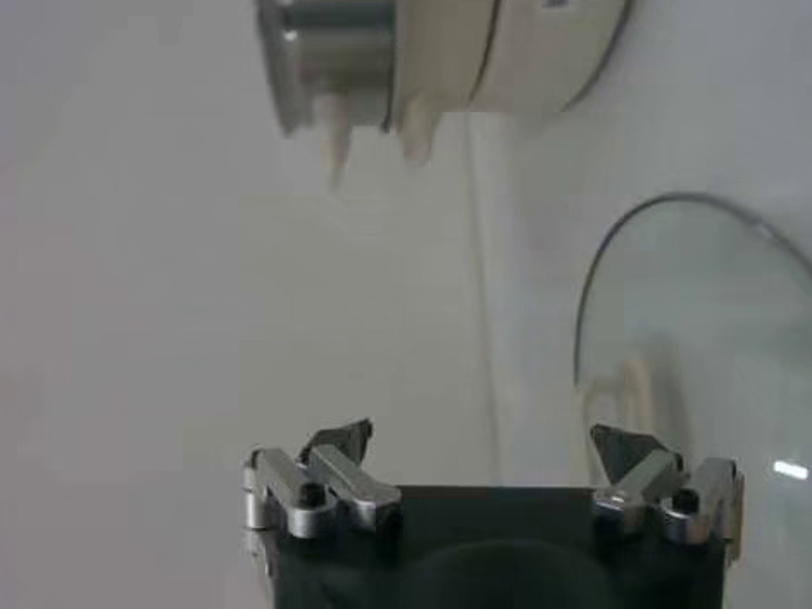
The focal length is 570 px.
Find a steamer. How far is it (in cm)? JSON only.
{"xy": [338, 43], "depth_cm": 31.2}
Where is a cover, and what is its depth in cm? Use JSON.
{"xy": [735, 423], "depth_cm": 30.4}
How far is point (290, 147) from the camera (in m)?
0.71
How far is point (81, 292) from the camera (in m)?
0.67
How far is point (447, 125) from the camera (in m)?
0.74
